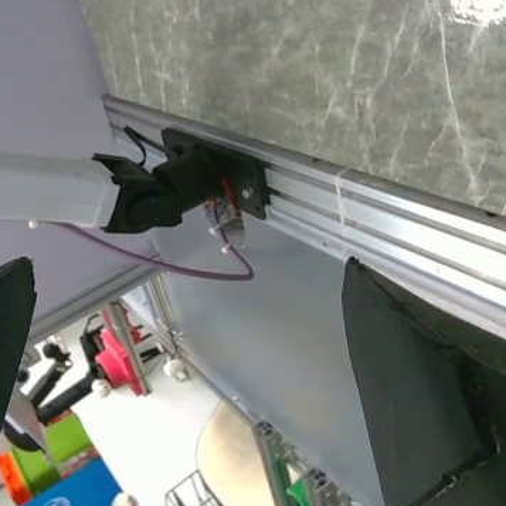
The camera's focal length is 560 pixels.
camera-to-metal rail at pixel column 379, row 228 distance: 45.7 cm
